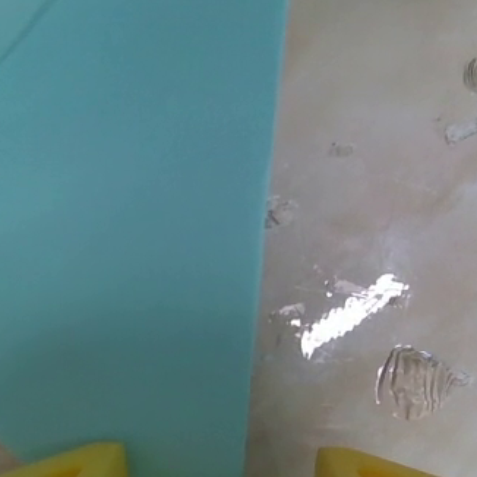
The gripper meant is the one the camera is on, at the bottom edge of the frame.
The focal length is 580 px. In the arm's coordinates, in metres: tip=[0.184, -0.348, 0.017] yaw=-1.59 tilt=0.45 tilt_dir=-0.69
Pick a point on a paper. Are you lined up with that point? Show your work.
Paper: at (56, 253)
Spot straight below the gripper: (212, 457)
Error right in the picture ≈ -0.025 m
Error up in the picture ≈ 0.036 m
Picture right, in the arm's axes = (cos(yaw), sin(yaw)) = (cos(-1.59), sin(-1.59)) = (-0.019, -1.000)
Picture up, in the arm's axes = (-sin(yaw), cos(yaw)) = (1.000, -0.019)
Move = error right × picture right + error up × picture up = -0.025 × (-0.019, -1.000) + 0.036 × (1.000, -0.019) = (0.036, 0.024) m
Goal = tip + move = (0.184, -0.348) + (0.036, 0.024) = (0.220, -0.324) m
Distance to move = √(0.036² + 0.024²) = 0.043 m
Lined up (within 0.02 m)? 0.043 ≥ 0.02, so no
